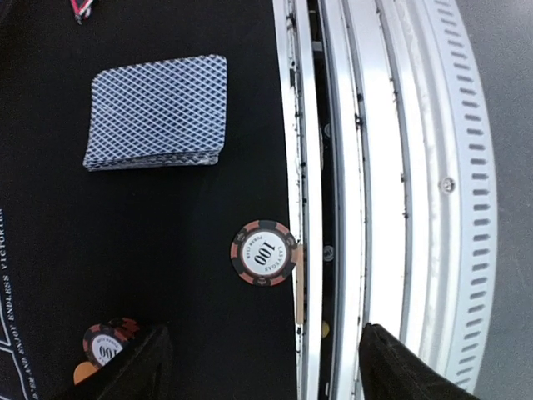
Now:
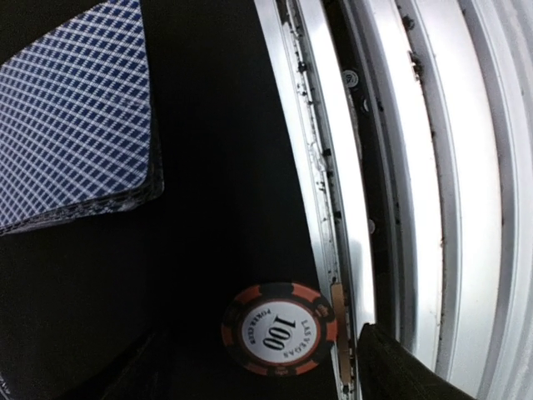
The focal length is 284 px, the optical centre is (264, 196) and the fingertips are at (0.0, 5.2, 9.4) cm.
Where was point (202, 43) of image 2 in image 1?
[249, 91]
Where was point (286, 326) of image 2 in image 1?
[269, 249]
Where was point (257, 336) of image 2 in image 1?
[252, 253]
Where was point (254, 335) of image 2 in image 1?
[250, 252]
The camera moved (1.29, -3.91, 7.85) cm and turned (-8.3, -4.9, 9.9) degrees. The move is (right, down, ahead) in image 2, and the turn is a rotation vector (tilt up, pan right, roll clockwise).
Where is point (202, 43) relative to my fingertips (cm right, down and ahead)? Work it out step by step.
In image 1: (249, 91)
Lens distortion: too large to triangulate
Depth by eye ≈ 8.2 cm
Right of the camera ≈ -2.0 cm
Down from the camera ≈ -5.0 cm
Offset = (right, down, depth) - fingertips = (-2.0, -5.0, 8.2) - (0.0, 5.2, 9.4) = (-2.0, -10.2, -1.2) cm
Between the fingers? no
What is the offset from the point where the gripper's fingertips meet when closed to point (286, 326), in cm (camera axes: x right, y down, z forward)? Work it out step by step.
In image 1: (269, 249)
Lens distortion: small
Without the rotation = (269, 249) rotated by (8.3, 4.9, -9.9) degrees = (298, 204)
Disparity in y = 204 - 326 = -122 px
Pixels from centre = 204 - 196 = 8 px
Depth = (focal length · move down - pixels from centre · move ahead) / disparity = (284 · (-3.91) - 8 · 7.85) / (-122) = (-1110.44 - 62.8) / (-122) = -1173.24 / (-122) = 9.6 cm
Right of the camera ≈ 0.8 cm
Down from the camera ≈ 4.7 cm
Offset = (right, down, depth) - fingertips = (0.8, 4.7, 9.6) - (0.0, 5.2, 9.4) = (0.8, -0.5, 0.2) cm
Between the fingers? yes
